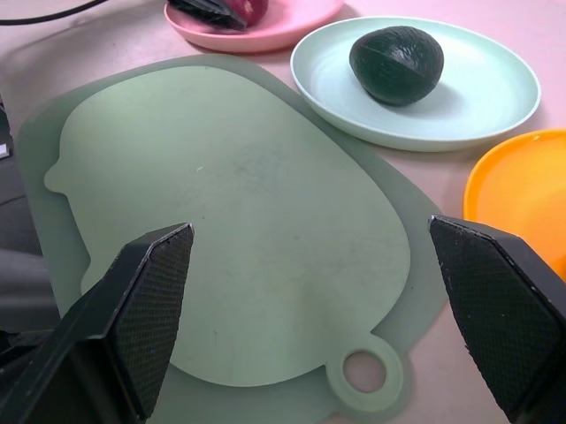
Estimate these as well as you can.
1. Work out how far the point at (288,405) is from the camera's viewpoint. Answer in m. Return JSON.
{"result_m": 0.145}
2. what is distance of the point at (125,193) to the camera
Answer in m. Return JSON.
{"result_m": 0.225}
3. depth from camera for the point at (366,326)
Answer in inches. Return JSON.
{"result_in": 6.5}
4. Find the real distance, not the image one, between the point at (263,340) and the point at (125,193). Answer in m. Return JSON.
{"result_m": 0.132}
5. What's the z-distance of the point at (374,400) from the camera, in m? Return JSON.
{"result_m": 0.146}
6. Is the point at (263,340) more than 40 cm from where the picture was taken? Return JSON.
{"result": false}
